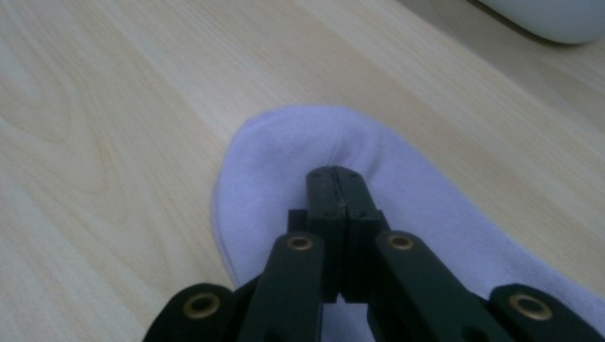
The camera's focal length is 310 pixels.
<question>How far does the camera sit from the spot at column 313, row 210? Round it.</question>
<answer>Approx. 8 centimeters</answer>
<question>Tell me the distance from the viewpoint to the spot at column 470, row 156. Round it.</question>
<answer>Approx. 13 centimeters</answer>
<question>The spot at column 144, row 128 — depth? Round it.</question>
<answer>Approx. 13 centimeters</answer>
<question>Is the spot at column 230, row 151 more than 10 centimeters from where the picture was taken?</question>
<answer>Yes</answer>
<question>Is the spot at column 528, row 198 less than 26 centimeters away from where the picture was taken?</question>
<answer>Yes</answer>
